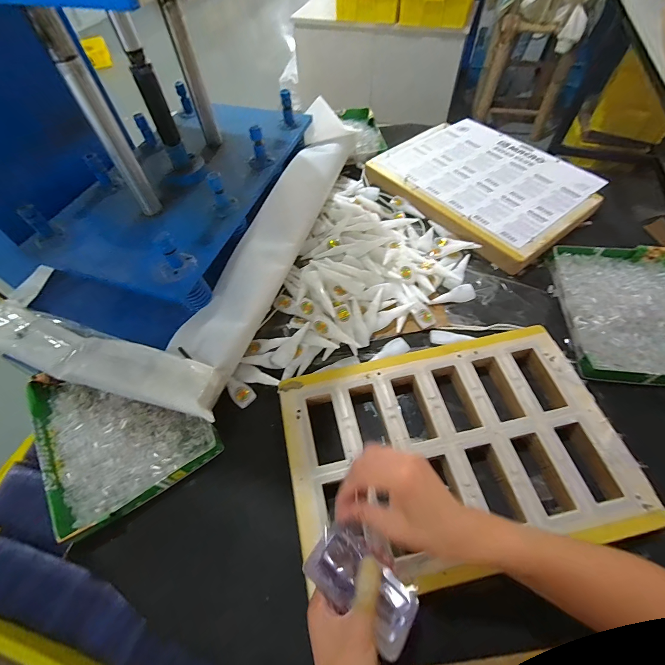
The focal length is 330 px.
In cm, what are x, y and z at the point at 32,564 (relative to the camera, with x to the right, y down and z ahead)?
(-55.2, 42.6, 59.4)

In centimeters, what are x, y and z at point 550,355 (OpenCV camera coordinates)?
(31.7, 3.4, 48.8)

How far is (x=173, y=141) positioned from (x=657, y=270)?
86.2 cm

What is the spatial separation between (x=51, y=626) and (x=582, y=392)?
0.92 m

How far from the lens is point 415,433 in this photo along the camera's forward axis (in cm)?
47.5

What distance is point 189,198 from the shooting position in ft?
1.75

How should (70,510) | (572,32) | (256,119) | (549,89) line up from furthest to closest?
(549,89) → (572,32) → (256,119) → (70,510)

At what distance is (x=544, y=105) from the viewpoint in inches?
84.61

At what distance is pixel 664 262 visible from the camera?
0.60 m

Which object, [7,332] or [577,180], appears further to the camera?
[577,180]

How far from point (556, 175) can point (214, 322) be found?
76.3cm

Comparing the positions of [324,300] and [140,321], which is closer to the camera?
[140,321]

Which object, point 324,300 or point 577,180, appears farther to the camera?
point 577,180

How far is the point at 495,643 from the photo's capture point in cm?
35.8

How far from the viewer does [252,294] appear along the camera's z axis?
1.694 ft

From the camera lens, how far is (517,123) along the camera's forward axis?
226.1 cm

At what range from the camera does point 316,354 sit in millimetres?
528

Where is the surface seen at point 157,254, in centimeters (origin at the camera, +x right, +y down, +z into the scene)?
(-25.0, -11.1, 46.7)

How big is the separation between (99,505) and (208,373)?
212mm

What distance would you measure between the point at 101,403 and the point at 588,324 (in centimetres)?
75.9

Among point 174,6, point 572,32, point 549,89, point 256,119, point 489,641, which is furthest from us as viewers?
point 549,89

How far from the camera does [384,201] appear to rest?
0.74 m

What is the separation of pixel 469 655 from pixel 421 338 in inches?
15.42
